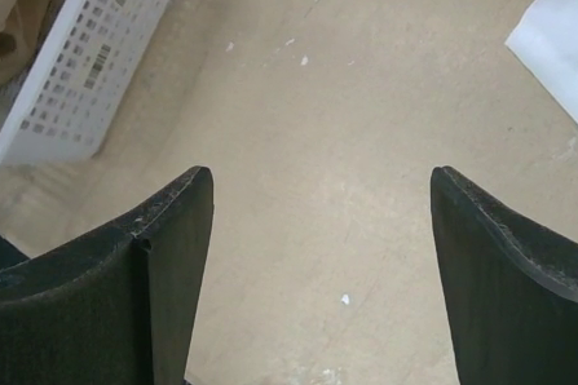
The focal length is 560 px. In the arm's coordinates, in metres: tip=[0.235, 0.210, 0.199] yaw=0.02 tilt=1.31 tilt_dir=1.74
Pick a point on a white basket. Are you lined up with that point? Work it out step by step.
White basket: at (32, 123)
Where the gripper would land, going straight down: (487, 261)
Gap right in the picture ~ -0.276 m
Gap up in the picture ~ 0.098 m
Picture right, in the arm's axes = (cos(yaw), sin(yaw)) = (cos(0.02), sin(0.02)) = (1.000, 0.020)
Picture up, in the arm's axes = (-sin(yaw), cos(yaw)) = (-0.020, 1.000)
Move = gap right * picture right + gap up * picture up = -0.276 * (1.000, 0.020) + 0.098 * (-0.020, 1.000) = (-0.278, 0.092) m
Target = tip + move = (0.235, 0.210) + (-0.278, 0.092) = (-0.043, 0.302) m
Distance to move = sqrt((-0.278)**2 + 0.092**2) = 0.293 m
Lined up (within 0.02 m)? 0.293 >= 0.02, so no
